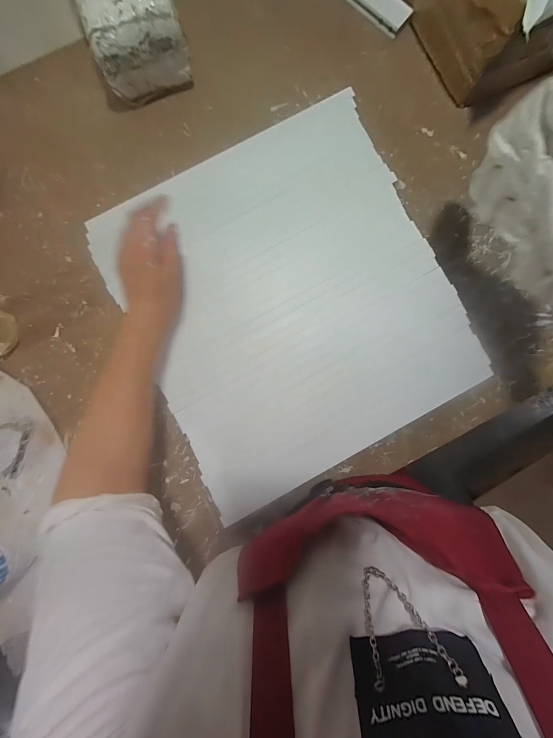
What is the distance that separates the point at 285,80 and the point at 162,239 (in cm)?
37.7

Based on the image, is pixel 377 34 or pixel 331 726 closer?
pixel 331 726

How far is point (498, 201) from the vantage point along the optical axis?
0.31 meters

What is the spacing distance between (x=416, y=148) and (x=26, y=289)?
2.139ft

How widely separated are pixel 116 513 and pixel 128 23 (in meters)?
0.56

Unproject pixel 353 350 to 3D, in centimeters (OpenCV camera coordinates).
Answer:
(11.1, -2.7, 40.9)

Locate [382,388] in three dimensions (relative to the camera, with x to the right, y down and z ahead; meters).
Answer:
(0.149, 0.028, 0.402)

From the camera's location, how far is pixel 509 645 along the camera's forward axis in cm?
15.9

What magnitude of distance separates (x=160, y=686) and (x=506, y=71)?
78.4 cm

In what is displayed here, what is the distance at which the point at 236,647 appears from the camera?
0.18m

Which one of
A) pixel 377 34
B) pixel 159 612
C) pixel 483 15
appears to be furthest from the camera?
pixel 377 34

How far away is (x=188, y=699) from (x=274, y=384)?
0.31 metres

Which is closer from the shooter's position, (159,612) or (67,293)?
(159,612)

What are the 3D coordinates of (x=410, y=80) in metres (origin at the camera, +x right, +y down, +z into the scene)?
(0.217, -0.467, 0.461)

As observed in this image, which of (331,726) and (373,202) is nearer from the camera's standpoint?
(331,726)

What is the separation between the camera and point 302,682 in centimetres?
15.8

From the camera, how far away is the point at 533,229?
28.4 centimetres

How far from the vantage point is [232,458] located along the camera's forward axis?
39.9cm

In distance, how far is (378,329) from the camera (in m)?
0.41

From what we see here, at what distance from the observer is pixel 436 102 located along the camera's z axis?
18.23 inches

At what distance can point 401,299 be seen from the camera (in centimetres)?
40.5

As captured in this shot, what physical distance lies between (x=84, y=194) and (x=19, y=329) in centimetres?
23.1

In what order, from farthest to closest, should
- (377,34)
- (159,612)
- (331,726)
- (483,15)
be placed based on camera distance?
(377,34) > (483,15) > (159,612) > (331,726)
